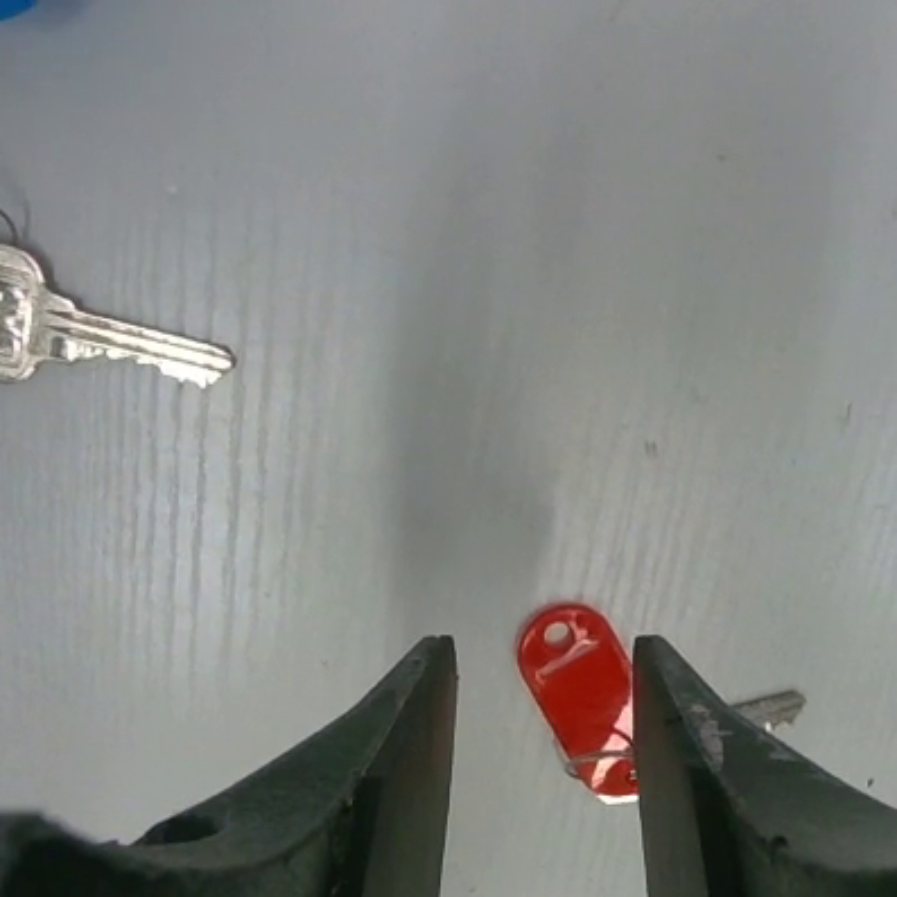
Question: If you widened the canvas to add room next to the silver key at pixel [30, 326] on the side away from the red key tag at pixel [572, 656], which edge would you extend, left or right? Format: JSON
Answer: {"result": "left"}

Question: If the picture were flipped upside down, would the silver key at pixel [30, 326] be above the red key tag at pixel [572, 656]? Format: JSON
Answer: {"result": "no"}

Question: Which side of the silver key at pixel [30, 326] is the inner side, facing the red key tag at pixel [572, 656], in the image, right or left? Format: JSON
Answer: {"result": "right"}

